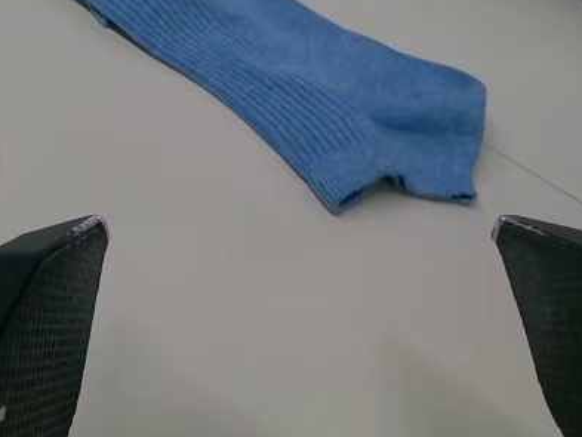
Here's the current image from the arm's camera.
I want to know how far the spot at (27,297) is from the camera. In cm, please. 6.7
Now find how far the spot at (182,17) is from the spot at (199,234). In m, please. 0.107
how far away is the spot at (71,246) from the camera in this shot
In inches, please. 3.3
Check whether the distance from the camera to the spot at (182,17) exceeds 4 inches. yes
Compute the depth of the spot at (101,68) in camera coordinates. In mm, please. 218
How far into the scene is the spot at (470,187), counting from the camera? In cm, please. 20.8
